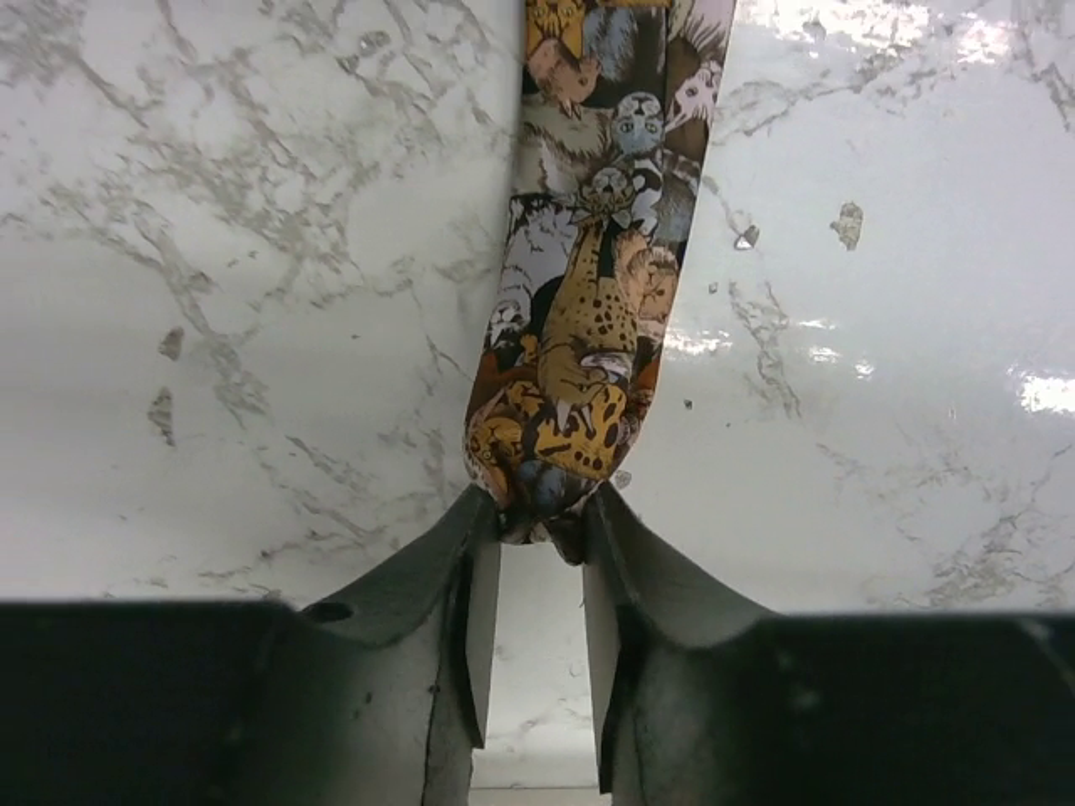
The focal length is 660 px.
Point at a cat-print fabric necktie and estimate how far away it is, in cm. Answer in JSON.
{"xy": [622, 74], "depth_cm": 14.1}
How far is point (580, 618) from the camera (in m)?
0.196
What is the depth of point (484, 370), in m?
0.136
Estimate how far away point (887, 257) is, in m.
0.163
